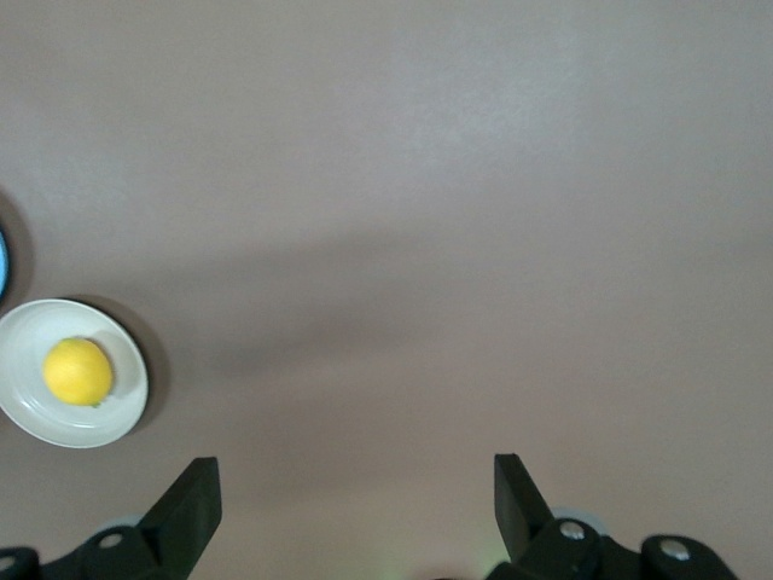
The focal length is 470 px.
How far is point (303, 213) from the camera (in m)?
0.534
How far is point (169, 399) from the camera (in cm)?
59.5
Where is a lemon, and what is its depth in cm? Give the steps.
Position in the image: (76, 367)
Edge pixels: (53, 348), (103, 398)
Apparent size = sqrt((103 - 53)^2 + (398 - 348)^2) = 71 px
Real size ≈ 7.9 cm
Distance = focal length * real size / apparent size = 470 * 7.9 / 71 = 52.3 cm
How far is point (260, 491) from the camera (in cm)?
62.0
